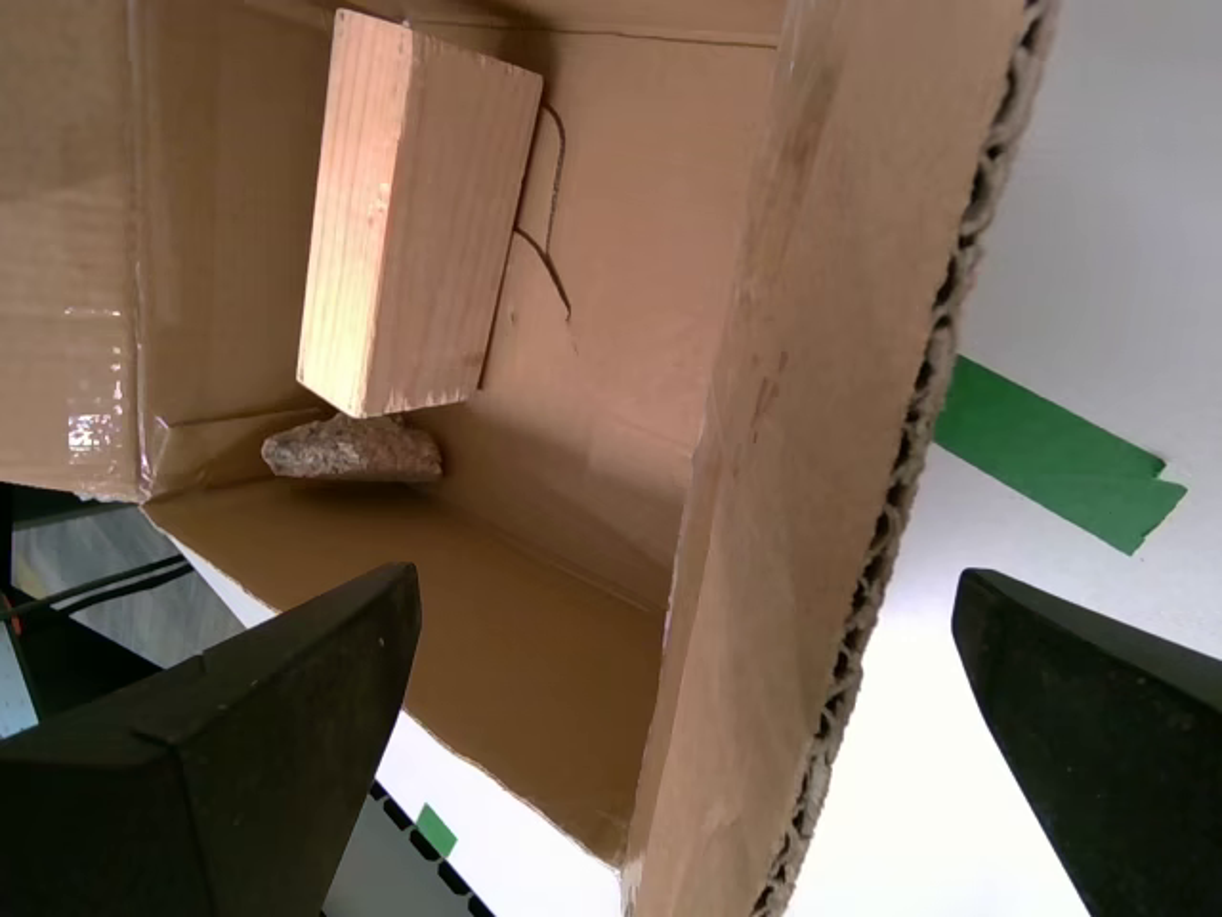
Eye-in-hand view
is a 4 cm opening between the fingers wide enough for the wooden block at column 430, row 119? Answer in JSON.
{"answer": false}
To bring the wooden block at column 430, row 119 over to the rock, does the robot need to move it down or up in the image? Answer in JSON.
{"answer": "down"}
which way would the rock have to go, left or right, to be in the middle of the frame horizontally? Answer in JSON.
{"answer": "right"}
